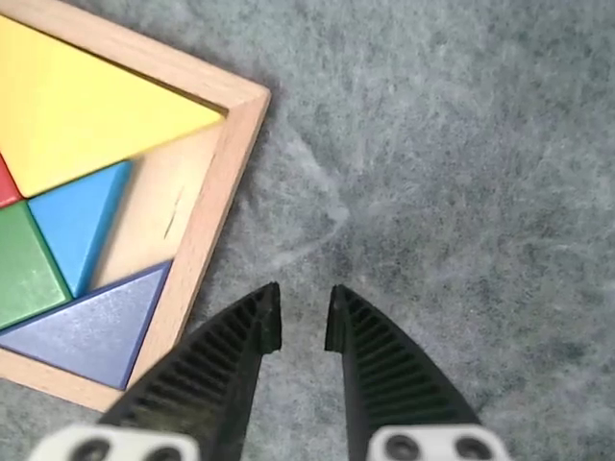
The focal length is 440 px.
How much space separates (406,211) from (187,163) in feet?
0.252

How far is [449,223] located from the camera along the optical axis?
6.02 inches

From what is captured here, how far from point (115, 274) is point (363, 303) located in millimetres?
86

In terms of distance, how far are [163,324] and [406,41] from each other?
12.5 centimetres

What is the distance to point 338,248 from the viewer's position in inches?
6.03

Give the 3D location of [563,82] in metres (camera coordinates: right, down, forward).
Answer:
(0.089, -0.049, 0.149)

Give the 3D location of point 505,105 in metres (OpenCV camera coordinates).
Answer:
(0.069, -0.041, 0.149)

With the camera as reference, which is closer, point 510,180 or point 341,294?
point 341,294

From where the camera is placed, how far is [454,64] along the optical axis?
147 mm

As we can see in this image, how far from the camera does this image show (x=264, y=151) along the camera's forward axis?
0.149m

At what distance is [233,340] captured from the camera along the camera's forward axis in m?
0.106

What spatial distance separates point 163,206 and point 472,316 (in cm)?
11.5

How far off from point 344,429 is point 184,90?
0.132 meters

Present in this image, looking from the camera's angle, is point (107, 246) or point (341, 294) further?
point (107, 246)

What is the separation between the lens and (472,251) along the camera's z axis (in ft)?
0.506

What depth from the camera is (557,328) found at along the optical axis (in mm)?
158

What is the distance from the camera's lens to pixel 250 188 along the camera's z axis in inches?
5.90

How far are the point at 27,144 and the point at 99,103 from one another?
0.027 metres

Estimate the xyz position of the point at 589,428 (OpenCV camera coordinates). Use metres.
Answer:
(0.107, 0.076, 0.162)

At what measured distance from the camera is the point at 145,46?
0.454ft
